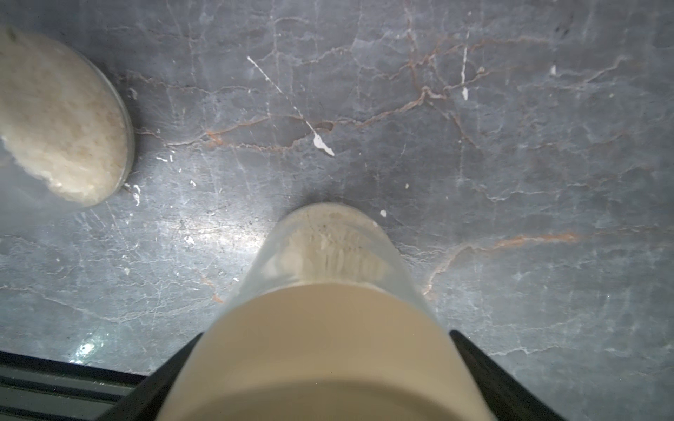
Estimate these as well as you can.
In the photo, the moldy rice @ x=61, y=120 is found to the left of the gripper.
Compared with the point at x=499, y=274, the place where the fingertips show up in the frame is lower.
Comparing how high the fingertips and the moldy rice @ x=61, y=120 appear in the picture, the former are lower.
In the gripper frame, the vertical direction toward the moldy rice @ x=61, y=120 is up.
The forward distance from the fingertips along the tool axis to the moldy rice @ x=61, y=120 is 0.043 metres.
